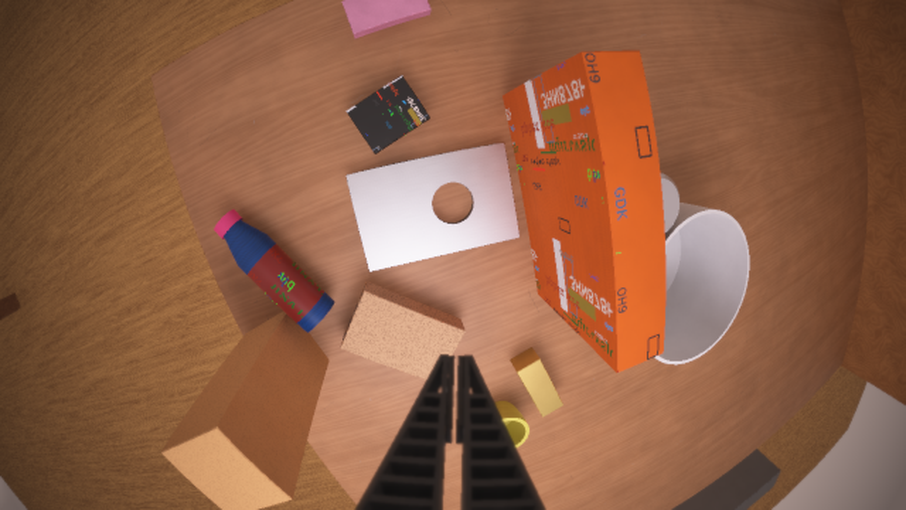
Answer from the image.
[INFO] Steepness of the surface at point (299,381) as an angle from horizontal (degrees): 90 deg
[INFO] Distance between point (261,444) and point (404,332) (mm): 187 millimetres
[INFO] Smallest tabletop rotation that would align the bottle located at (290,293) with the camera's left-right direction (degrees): 48 deg
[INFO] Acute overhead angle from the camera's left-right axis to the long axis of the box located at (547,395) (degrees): 61 deg
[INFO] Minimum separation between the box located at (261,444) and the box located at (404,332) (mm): 34 millimetres
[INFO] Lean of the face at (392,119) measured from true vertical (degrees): 90 deg
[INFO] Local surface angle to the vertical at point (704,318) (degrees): 1 deg
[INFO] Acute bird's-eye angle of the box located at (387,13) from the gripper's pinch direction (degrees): 21 deg
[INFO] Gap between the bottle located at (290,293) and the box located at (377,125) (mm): 133 millimetres
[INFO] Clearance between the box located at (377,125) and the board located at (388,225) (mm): 13 millimetres
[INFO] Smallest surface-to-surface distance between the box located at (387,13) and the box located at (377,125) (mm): 58 millimetres
